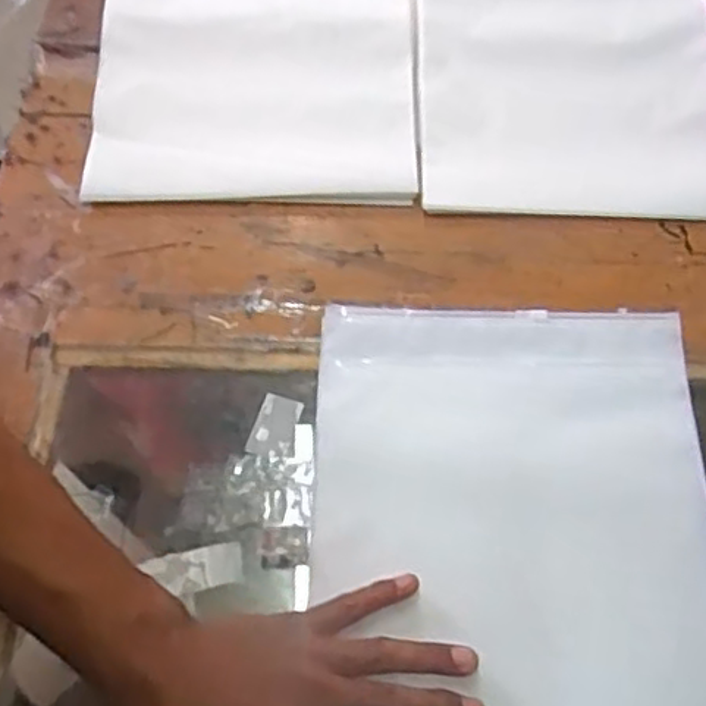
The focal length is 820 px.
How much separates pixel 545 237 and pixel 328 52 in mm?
243

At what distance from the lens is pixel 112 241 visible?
60.8 centimetres

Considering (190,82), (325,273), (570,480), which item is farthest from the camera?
(190,82)

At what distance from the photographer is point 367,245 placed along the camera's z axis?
2.002ft

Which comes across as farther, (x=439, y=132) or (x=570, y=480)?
(x=439, y=132)

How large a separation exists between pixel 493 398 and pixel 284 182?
0.230m

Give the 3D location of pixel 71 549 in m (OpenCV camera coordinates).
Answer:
(-0.137, 0.094, 0.428)

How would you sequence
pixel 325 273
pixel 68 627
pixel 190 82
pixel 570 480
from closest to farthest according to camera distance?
pixel 68 627 → pixel 570 480 → pixel 325 273 → pixel 190 82

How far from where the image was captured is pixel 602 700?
1.593 ft

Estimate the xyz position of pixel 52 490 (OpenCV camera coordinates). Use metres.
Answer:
(-0.148, 0.067, 0.432)

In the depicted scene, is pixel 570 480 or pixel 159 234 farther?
pixel 159 234

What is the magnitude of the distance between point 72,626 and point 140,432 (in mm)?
454

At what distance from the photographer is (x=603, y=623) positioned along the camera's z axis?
1.652ft

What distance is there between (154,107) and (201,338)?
0.697 ft

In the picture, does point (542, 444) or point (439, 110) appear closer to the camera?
point (542, 444)

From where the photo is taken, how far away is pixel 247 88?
0.658 metres

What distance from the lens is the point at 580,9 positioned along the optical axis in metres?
0.661

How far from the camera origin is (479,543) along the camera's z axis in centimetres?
53.0

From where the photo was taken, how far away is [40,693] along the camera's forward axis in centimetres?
49.5

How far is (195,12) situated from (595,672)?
23.21 inches

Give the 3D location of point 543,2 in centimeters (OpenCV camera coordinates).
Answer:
(16.2, -29.8, 66.5)

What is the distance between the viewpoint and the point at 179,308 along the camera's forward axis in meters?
0.586

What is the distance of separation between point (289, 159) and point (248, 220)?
61 millimetres
